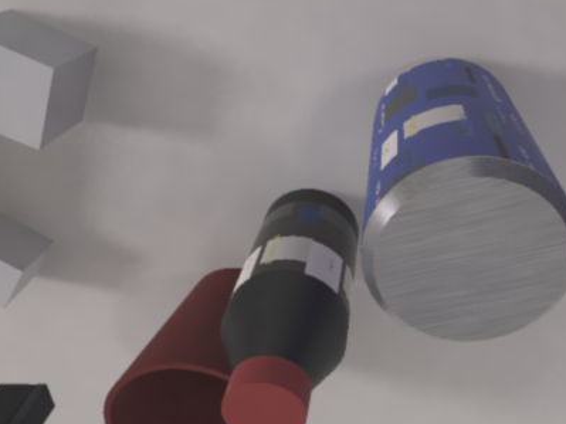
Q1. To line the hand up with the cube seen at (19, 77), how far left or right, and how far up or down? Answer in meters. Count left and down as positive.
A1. 0.138, -0.023

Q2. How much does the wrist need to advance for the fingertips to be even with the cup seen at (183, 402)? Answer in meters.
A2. 0.129

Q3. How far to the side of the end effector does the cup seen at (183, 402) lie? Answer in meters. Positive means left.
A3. 0.094

